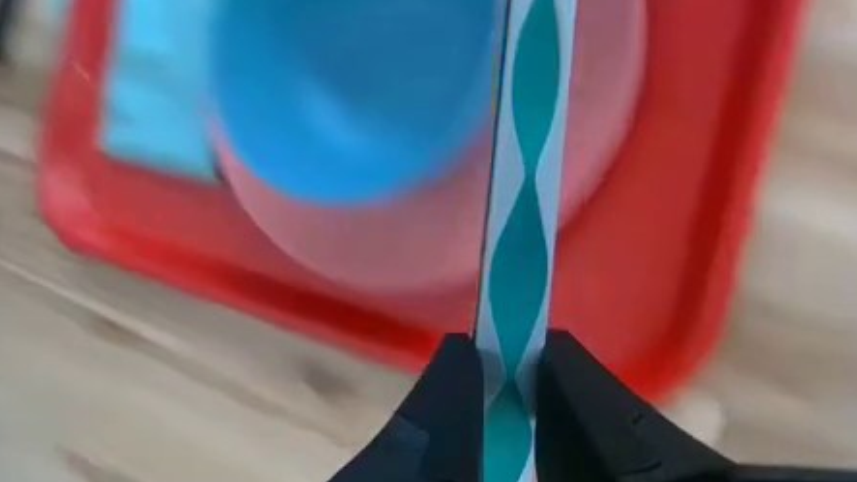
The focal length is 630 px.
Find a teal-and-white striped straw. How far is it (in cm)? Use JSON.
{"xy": [515, 229], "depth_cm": 9.4}
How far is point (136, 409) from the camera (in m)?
0.417
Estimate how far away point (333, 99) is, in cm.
33.3
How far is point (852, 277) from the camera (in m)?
0.258
